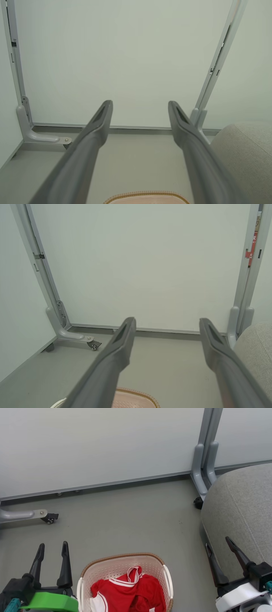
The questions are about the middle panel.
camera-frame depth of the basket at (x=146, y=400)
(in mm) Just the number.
460
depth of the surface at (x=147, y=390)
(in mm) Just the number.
639
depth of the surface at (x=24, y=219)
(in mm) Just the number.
779
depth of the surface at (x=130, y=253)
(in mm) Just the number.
752
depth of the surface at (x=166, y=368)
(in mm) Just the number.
720
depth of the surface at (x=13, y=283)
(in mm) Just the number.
721
